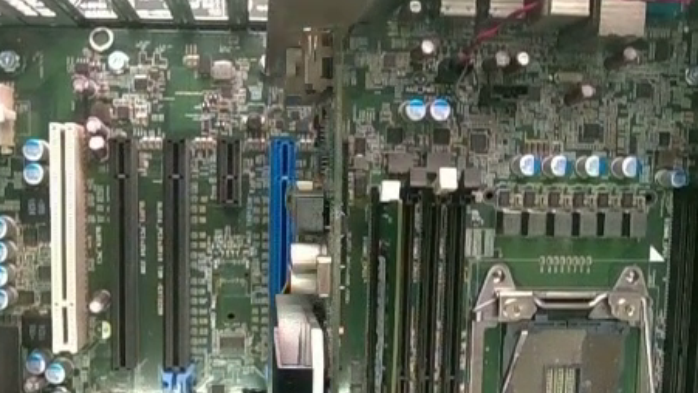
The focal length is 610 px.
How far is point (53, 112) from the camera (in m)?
0.23
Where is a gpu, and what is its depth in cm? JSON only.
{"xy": [297, 389], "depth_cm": 12.7}
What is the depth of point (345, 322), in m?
0.24
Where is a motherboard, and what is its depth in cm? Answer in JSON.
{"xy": [228, 359], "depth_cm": 24.5}
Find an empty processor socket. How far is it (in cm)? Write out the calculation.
Location: (561, 389)
Endpoints: (472, 365), (647, 369)
Apparent size = √((647 − 472)² + (369 − 365)²) = 175 px
True size ≈ 7.4 cm
Distance = focal length × true size / apparent size = 610 × 7.4 / 175 = 25.8 cm
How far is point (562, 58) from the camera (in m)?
0.24
